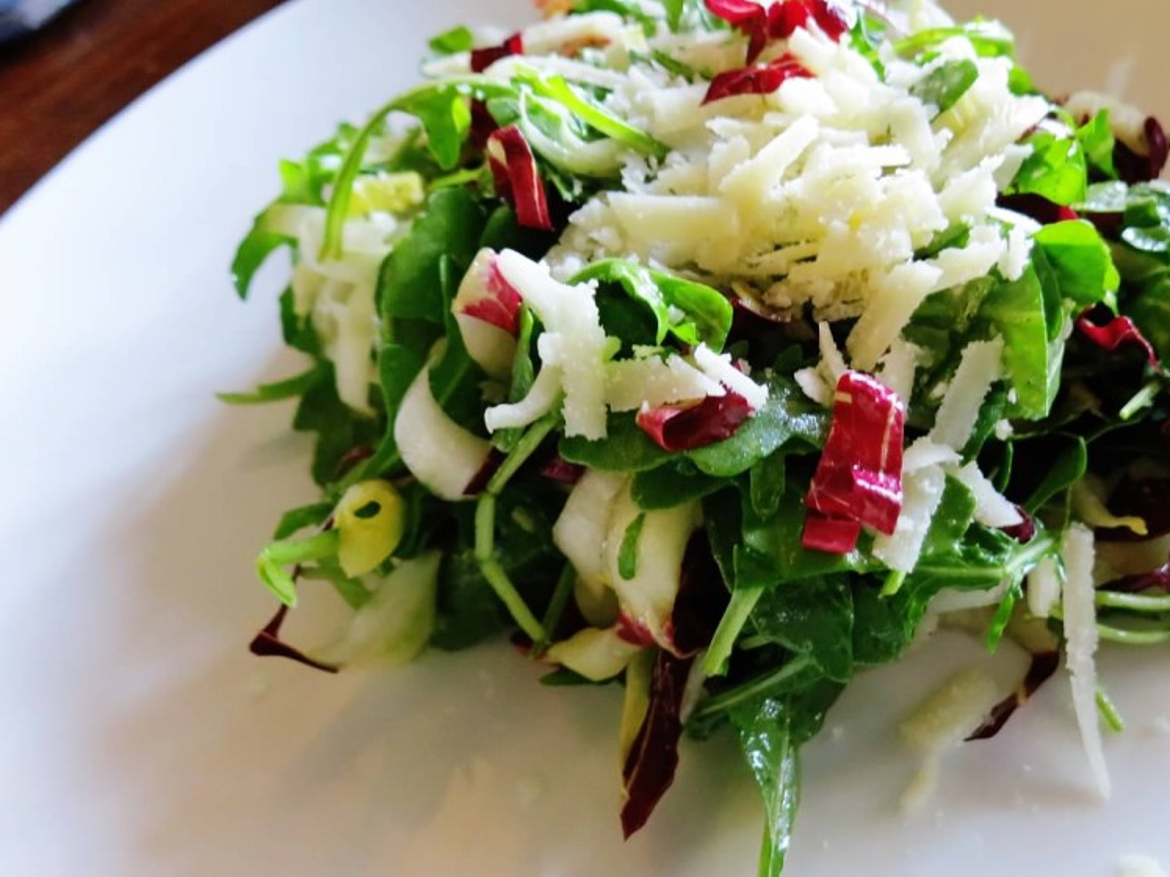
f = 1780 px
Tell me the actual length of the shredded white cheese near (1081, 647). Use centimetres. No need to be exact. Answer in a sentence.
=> The maximum extent of the shredded white cheese near (1081, 647) is roughly 4 centimetres.
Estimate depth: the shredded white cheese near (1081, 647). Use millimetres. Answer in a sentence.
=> From the lens, the shredded white cheese near (1081, 647) is about 271 millimetres away.
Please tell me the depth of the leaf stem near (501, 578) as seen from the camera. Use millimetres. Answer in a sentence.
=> Looking through the camera, the leaf stem near (501, 578) is about 284 millimetres away.
